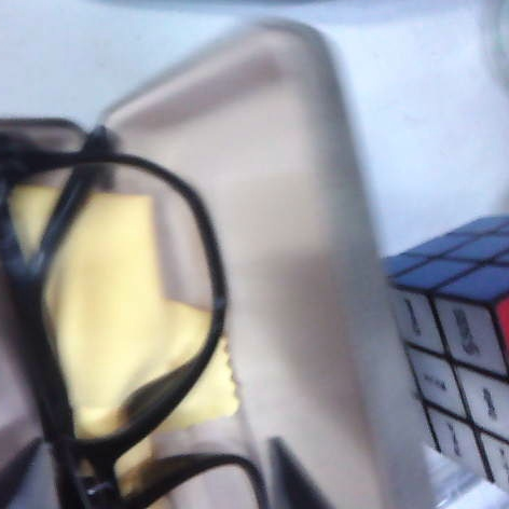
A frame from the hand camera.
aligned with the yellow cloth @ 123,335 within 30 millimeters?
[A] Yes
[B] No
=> [A]
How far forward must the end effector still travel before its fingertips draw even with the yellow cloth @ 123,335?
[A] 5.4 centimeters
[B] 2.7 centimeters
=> [B]
